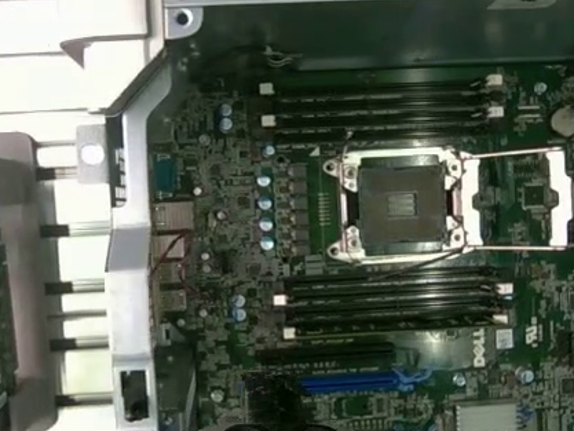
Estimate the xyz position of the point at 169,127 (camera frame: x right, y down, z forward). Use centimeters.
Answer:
(-7.4, -5.6, 34.0)

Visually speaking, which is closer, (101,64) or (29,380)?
(101,64)

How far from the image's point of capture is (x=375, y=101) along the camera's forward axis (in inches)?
14.33

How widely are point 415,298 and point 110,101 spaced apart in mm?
244

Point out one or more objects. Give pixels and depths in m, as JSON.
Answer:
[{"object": "motherboard", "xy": [222, 236], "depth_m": 0.356}, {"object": "bare processor socket", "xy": [399, 204], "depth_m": 0.367}]

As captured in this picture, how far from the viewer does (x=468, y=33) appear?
29.7 cm

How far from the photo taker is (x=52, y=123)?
364mm

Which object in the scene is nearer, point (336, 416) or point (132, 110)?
point (132, 110)

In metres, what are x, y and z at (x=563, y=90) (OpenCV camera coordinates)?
(0.186, -0.084, 0.379)

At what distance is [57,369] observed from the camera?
14.36 inches

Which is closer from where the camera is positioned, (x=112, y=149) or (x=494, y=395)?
(x=112, y=149)

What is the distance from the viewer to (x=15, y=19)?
0.360 meters

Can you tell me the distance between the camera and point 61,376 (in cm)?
36.5

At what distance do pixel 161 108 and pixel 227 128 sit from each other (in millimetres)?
121

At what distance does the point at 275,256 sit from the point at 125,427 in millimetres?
173

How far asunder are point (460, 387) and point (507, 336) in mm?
47

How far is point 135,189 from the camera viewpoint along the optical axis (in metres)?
0.219

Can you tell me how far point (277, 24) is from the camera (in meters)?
0.246
